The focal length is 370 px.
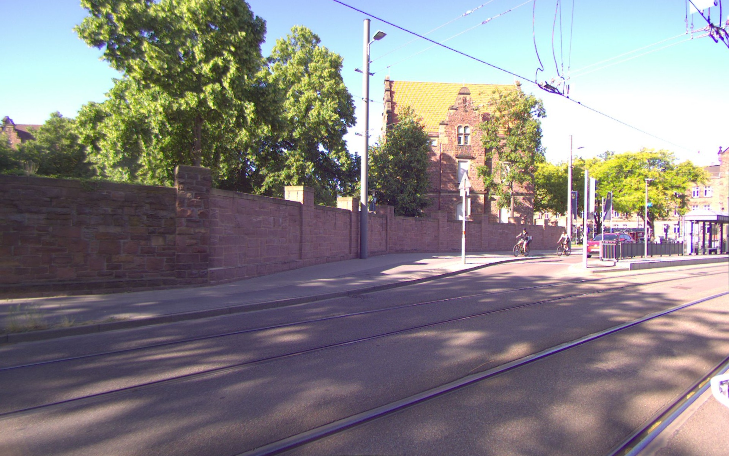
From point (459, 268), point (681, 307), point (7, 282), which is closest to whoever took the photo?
point (7, 282)

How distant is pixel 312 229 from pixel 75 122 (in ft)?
39.2

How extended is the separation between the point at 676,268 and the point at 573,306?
13123 mm

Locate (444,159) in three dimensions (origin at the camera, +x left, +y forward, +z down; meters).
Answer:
(-8.91, 43.34, -7.98)

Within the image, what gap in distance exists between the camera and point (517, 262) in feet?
58.4

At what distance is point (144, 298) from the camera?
7344 mm

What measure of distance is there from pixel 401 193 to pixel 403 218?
3005 millimetres

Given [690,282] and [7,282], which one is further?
[690,282]

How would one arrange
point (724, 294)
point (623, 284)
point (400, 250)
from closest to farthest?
point (724, 294)
point (623, 284)
point (400, 250)

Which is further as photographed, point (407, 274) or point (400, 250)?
point (400, 250)

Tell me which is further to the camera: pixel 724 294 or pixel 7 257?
pixel 724 294

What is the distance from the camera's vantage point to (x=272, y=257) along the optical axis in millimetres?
11574

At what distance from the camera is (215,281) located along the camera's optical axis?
9.21 meters

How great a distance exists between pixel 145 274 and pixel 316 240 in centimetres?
647

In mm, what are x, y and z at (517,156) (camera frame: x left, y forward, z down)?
(-14687, 36579, -6983)

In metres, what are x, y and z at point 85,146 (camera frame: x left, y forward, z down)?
(12.72, 16.89, -3.66)

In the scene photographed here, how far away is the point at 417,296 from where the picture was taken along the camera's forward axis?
28.9ft

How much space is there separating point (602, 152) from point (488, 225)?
40.9 metres

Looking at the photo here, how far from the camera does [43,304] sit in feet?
21.6

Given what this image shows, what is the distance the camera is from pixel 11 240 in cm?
725

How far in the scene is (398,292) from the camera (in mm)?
9224

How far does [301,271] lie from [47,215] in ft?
20.1

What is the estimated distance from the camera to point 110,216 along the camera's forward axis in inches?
318
